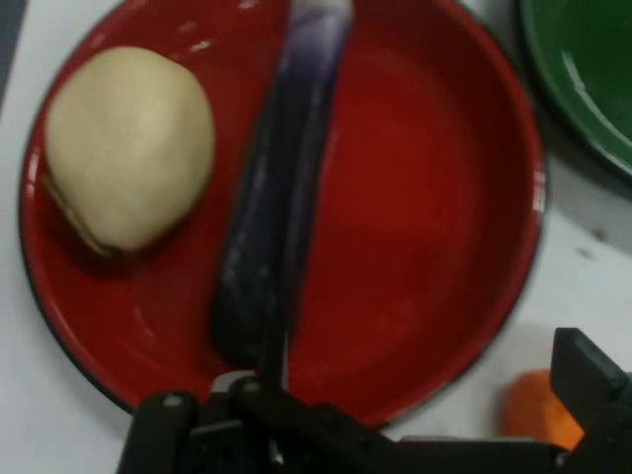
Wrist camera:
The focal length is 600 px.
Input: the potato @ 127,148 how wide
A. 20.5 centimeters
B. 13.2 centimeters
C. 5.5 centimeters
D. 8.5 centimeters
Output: D.
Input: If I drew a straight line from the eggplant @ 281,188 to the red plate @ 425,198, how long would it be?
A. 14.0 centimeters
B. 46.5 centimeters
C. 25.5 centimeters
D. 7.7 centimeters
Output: D.
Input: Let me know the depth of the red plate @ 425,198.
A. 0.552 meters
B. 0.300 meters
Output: B.
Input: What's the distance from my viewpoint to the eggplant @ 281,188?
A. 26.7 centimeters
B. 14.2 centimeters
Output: A.
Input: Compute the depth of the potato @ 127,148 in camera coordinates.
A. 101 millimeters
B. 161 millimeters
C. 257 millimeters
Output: C.
